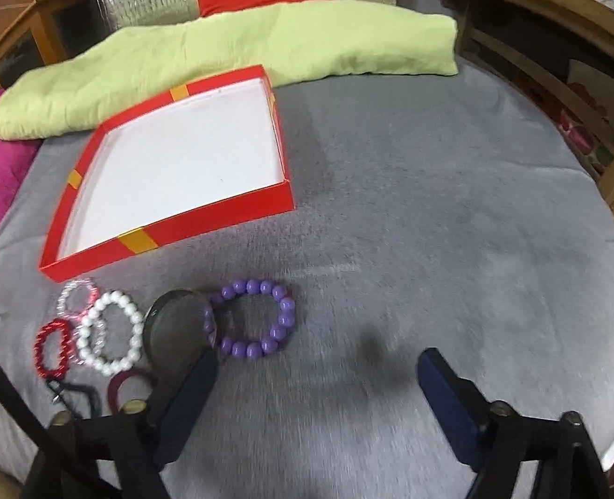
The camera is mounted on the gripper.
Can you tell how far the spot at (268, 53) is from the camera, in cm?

Its depth is about 34.5 cm.

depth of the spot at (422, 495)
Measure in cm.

Close to 11.1 cm.

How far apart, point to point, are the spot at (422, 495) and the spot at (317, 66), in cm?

Somewhere around 46.5 cm.

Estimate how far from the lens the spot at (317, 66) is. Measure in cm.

I'd estimate 34.3 cm.

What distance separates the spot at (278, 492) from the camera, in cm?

That's 12.1 cm.

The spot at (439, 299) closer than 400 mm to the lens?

yes

